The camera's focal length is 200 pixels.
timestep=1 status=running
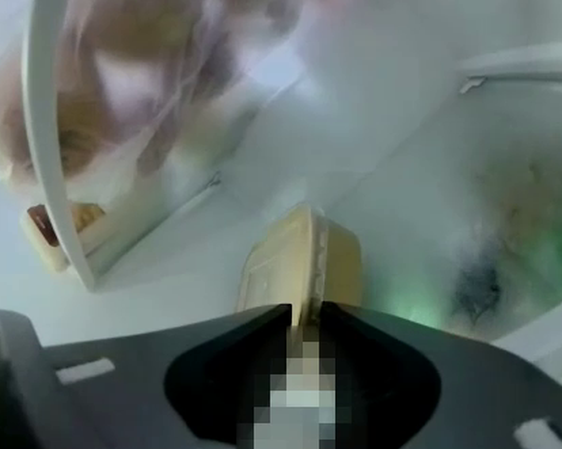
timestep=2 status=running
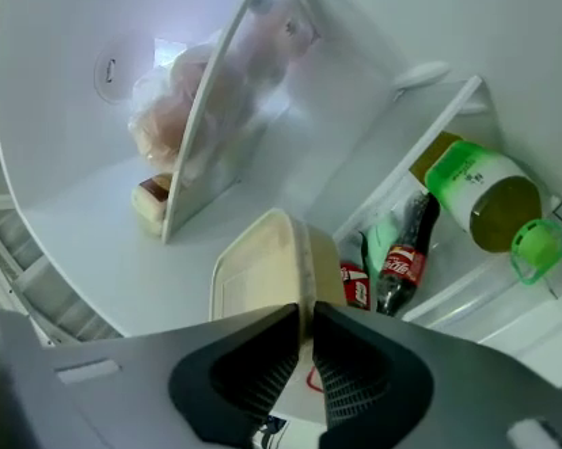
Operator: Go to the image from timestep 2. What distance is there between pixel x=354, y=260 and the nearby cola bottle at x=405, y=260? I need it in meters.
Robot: about 0.130 metres
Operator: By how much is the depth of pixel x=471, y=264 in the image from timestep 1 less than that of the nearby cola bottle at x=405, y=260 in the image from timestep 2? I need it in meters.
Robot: 0.089 metres
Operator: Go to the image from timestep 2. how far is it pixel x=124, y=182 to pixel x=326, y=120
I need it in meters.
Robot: about 0.432 metres
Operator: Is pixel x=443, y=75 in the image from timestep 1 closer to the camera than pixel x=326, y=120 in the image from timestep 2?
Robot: yes
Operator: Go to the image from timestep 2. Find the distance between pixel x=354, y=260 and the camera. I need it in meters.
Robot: about 0.389 metres
